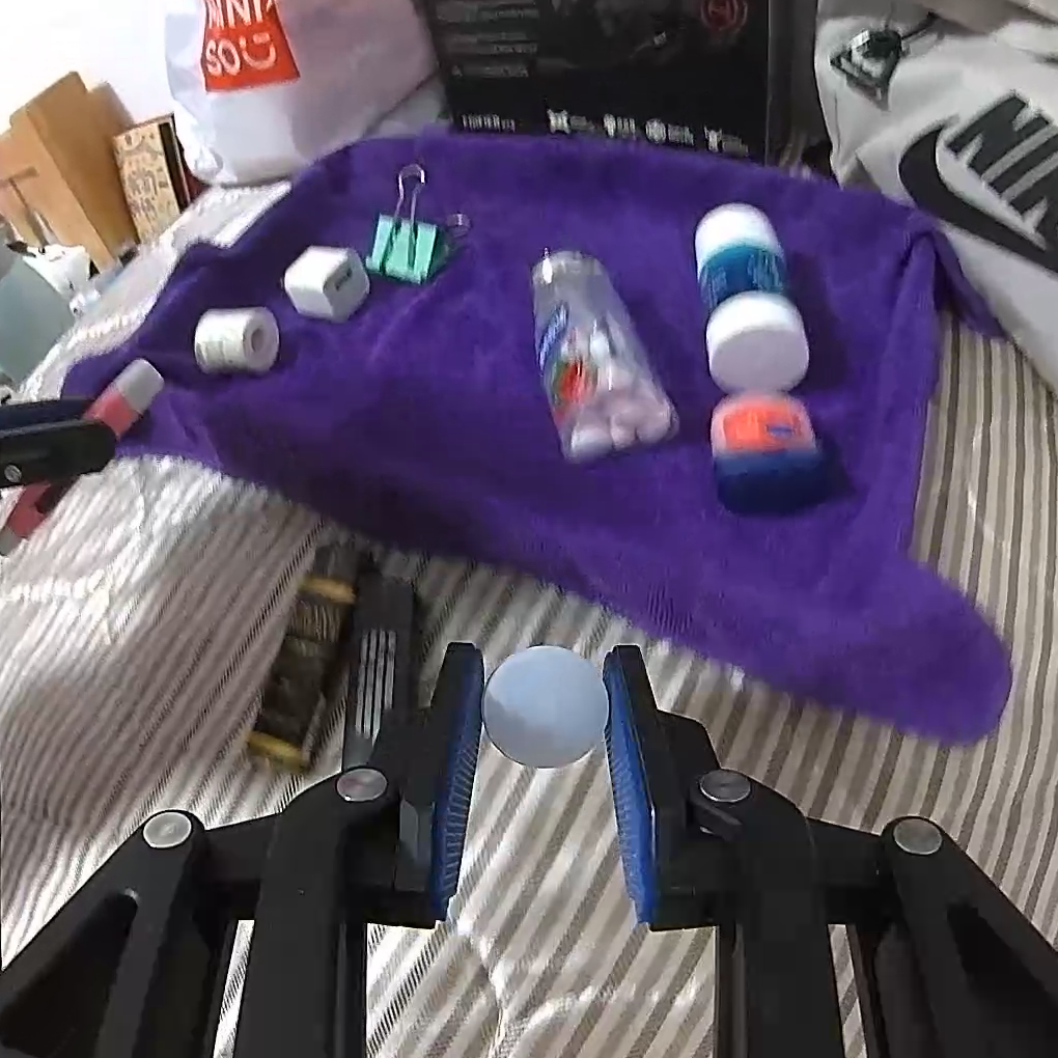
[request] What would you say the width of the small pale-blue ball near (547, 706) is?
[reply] 21 mm
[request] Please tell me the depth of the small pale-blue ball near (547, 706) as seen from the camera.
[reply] 101 mm
